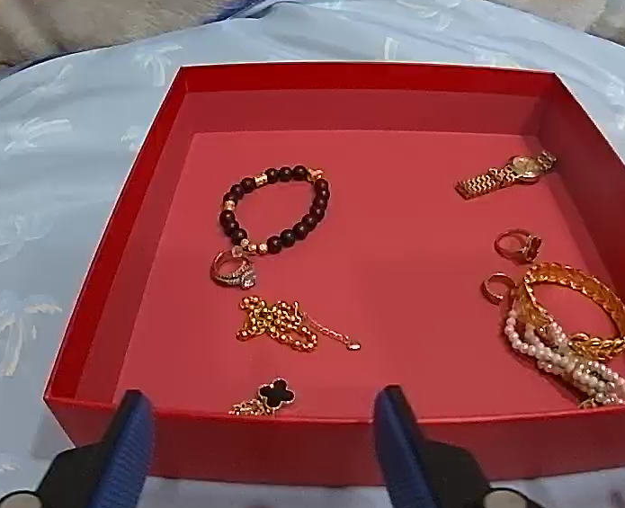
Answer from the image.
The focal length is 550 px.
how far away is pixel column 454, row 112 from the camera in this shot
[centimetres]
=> I'd estimate 34.3 cm.
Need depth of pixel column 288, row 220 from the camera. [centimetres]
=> I'd estimate 28.8 cm.
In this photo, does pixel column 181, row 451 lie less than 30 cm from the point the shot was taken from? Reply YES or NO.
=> YES.
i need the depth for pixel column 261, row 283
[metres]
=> Somewhere near 0.256 m.
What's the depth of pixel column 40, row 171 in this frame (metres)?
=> 0.322 m or so.
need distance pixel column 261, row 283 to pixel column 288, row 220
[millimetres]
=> They're about 46 mm apart.
